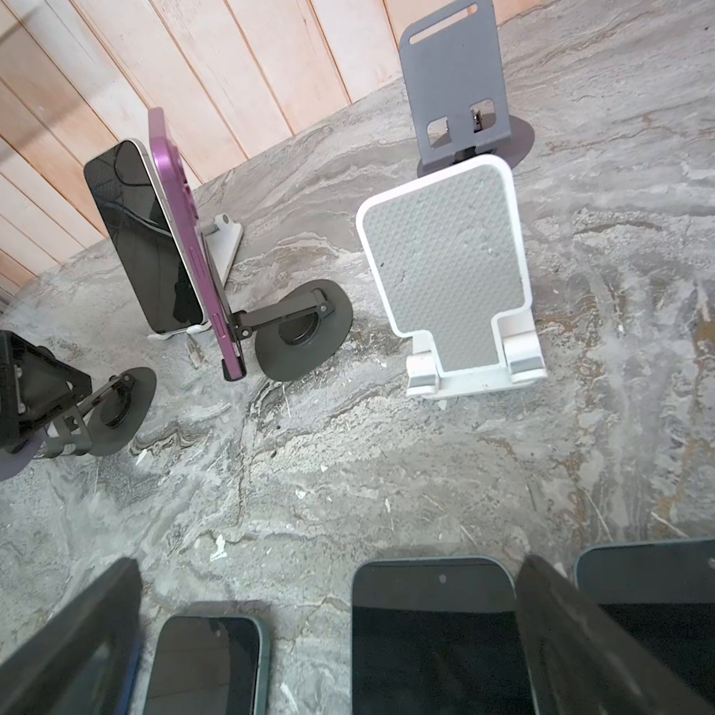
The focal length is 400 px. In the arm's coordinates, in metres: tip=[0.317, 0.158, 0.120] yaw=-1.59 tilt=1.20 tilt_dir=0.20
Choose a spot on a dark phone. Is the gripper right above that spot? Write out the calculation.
Dark phone: pixel (435, 644)
Going straight down, the gripper lands at: (440, 623)
Offset right in the image: about -0.004 m
Offset up in the image: about -0.006 m
Image right, in the arm's axes = (cos(yaw), sin(yaw)) = (cos(-1.59), sin(-1.59)) = (-0.019, -1.000)
Image up, in the arm's axes = (-sin(yaw), cos(yaw)) = (1.000, -0.019)
Move = offset right * image right + offset up * image up = -0.004 * (-0.019, -1.000) + (-0.006) * (1.000, -0.019) = (-0.006, 0.004) m
Target = tip + move = (0.317, 0.158) + (-0.006, 0.004) = (0.311, 0.162) m
Distance to move = sqrt((-0.006)^2 + 0.004^2) = 0.007 m
Lined up (within 0.02 m)? 0.007 < 0.02, so yes
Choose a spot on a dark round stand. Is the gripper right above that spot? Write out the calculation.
Dark round stand: pixel (297, 344)
Going straight down, the gripper lands at: (440, 623)
Offset right in the image: about -0.077 m
Offset up in the image: about 0.170 m
Image right, in the arm's axes = (cos(yaw), sin(yaw)) = (cos(-1.59), sin(-1.59)) = (-0.019, -1.000)
Image up, in the arm's axes = (-sin(yaw), cos(yaw)) = (1.000, -0.019)
Move = offset right * image right + offset up * image up = -0.077 * (-0.019, -1.000) + 0.170 * (1.000, -0.019) = (0.171, 0.074) m
Target = tip + move = (0.317, 0.158) + (0.171, 0.074) = (0.488, 0.232) m
Distance to move = sqrt(0.171^2 + 0.074^2) = 0.186 m
Lined up (within 0.02 m)? 0.186 >= 0.02, so no
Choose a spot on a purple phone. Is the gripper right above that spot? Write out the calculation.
Purple phone: pixel (177, 202)
Going straight down, the gripper lands at: (440, 623)
Offset right in the image: about -0.061 m
Offset up in the image: about 0.150 m
Image right, in the arm's axes = (cos(yaw), sin(yaw)) = (cos(-1.59), sin(-1.59)) = (-0.019, -1.000)
Image up, in the arm's axes = (-sin(yaw), cos(yaw)) = (1.000, -0.019)
Move = offset right * image right + offset up * image up = -0.061 * (-0.019, -1.000) + 0.150 * (1.000, -0.019) = (0.151, 0.058) m
Target = tip + move = (0.317, 0.158) + (0.151, 0.058) = (0.468, 0.216) m
Distance to move = sqrt(0.151^2 + 0.058^2) = 0.162 m
Lined up (within 0.02 m)? 0.162 >= 0.02, so no
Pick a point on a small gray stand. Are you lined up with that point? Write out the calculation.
Small gray stand: pixel (451, 55)
Going straight down, the gripper lands at: (440, 623)
Offset right in the image: about 0.080 m
Offset up in the image: about 0.273 m
Image right, in the arm's axes = (cos(yaw), sin(yaw)) = (cos(-1.59), sin(-1.59)) = (-0.019, -1.000)
Image up, in the arm's axes = (-sin(yaw), cos(yaw)) = (1.000, -0.019)
Move = offset right * image right + offset up * image up = 0.080 * (-0.019, -1.000) + 0.273 * (1.000, -0.019) = (0.271, -0.085) m
Target = tip + move = (0.317, 0.158) + (0.271, -0.085) = (0.588, 0.073) m
Distance to move = sqrt(0.271^2 + (-0.085)^2) = 0.284 m
Lined up (within 0.02 m)? 0.284 >= 0.02, so no
